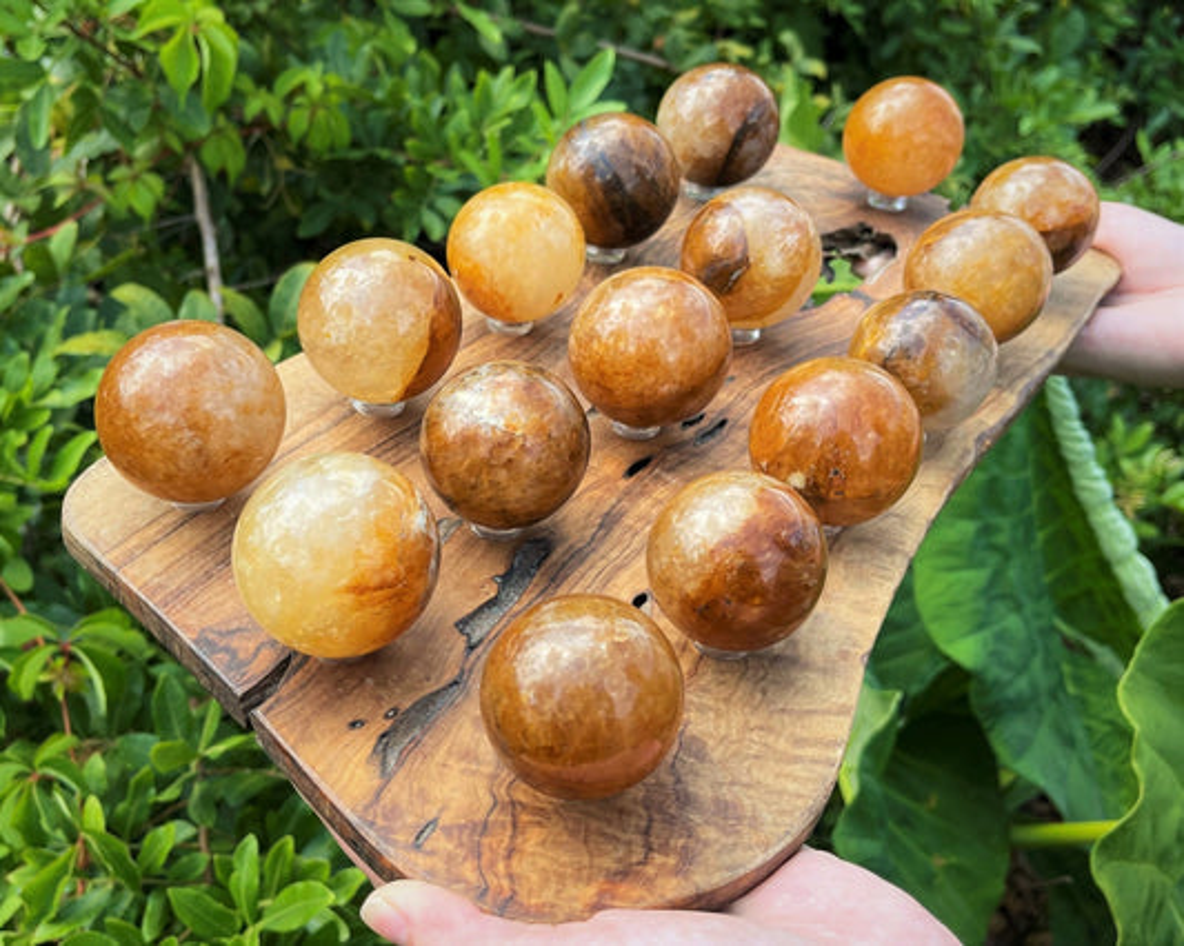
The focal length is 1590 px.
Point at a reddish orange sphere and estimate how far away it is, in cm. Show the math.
Location: (189, 411)
Opposite edges: (96, 403), (285, 418)
Size in pixels = √((285 − 96)² + (418 − 403)²) = 190 px
True size ≈ 5.9 cm
Depth = focal length × true size ÷ size in pixels = 1590 × 5.9 ÷ 190 = 49.4 cm
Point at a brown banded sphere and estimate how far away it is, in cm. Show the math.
Location: (336, 554)
Opposite edges: (243, 596), (429, 511)
Size in pixels = √((429 − 243)² + (596 − 511)²) = 205 px
True size ≈ 5.9 cm
Depth = focal length × true size ÷ size in pixels = 1590 × 5.9 ÷ 205 = 45.8 cm
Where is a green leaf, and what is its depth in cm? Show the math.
Location: (296, 907)
Opposite edges: (261, 927), (327, 889)
Size in pixels = √((327 − 261)² + (927 − 889)²) = 76 px
True size ≈ 2.4 cm
Depth = focal length × true size ÷ size in pixels = 1590 × 2.4 ÷ 76 = 50.2 cm
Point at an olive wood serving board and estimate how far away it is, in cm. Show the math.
Location: (427, 680)
Opposite edges: (267, 742), (1111, 280)
Size in pixels = √((1111 − 267)² + (742 − 280)²) = 962 px
True size ≈ 29.1 cm
Depth = focal length × true size ÷ size in pixels = 1590 × 29.1 ÷ 962 = 48.1 cm
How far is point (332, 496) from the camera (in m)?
0.46
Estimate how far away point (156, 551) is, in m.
0.50
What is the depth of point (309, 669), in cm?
47.9
